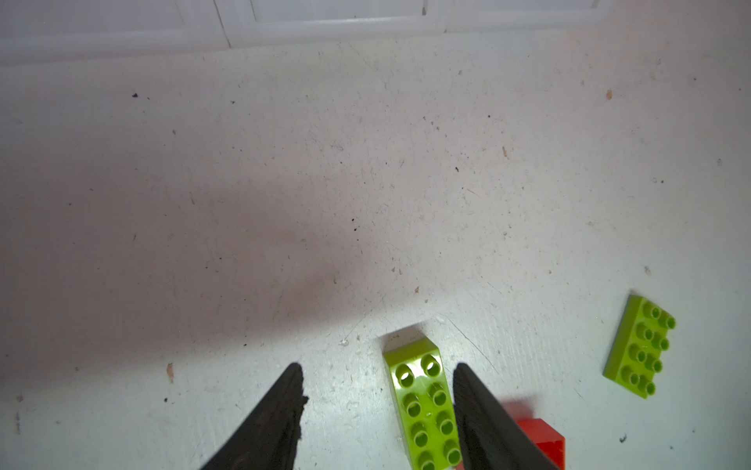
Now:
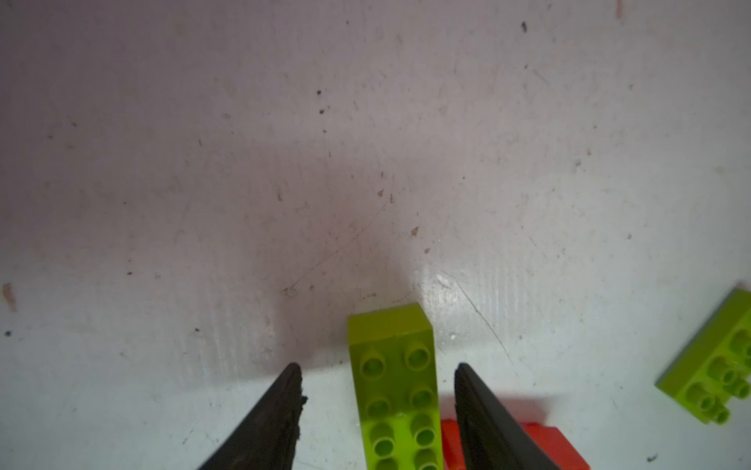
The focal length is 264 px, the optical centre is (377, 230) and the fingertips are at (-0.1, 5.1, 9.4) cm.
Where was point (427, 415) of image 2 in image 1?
[446, 411]
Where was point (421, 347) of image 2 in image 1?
[433, 361]
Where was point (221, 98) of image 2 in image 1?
[300, 231]
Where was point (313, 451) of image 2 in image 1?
[368, 468]
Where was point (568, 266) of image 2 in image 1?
[517, 297]
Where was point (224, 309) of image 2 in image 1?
[303, 361]
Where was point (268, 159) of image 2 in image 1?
[327, 260]
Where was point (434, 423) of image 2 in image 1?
[451, 416]
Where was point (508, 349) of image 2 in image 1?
[492, 362]
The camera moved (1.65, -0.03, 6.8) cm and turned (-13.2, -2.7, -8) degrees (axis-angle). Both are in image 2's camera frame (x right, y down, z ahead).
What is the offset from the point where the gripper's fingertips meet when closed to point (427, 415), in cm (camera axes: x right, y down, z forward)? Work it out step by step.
Match in image 1: (446, 411)
Lens distortion: small
With the camera's turn undone = (446, 411) rotated by (13.2, 2.7, 8) degrees = (431, 341)
Parallax in y = 341 - 415 = -74 px
Pixels from centre = 341 - 230 = 111 px
Depth = (focal length * move down - pixels from centre * move ahead) / parallax = (264 * (-0.03) - 111 * 6.8) / (-74) = (-7.92 - 754.8) / (-74) = -762.72 / (-74) = 10.3 cm
Right of the camera ~ 1.9 cm
Down from the camera ~ 6.8 cm
Offset = (right, down, depth) - fingertips = (1.9, 6.8, 10.3) - (-0.1, 5.1, 9.4) = (2.0, 1.7, 0.9) cm
Between the fingers? no
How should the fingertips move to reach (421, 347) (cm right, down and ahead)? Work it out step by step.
Match in image 1: (433, 361)
Lens distortion: small, but non-square pixels can throw off triangulation
Depth by eye ~ 9.4 cm
Right of the camera ~ 1.5 cm
Down from the camera ~ 3.9 cm
Offset = (right, down, depth) - fingertips = (1.5, 3.9, 9.4) - (-0.1, 5.1, 9.4) = (1.6, -1.2, 0.0) cm
Between the fingers? maybe
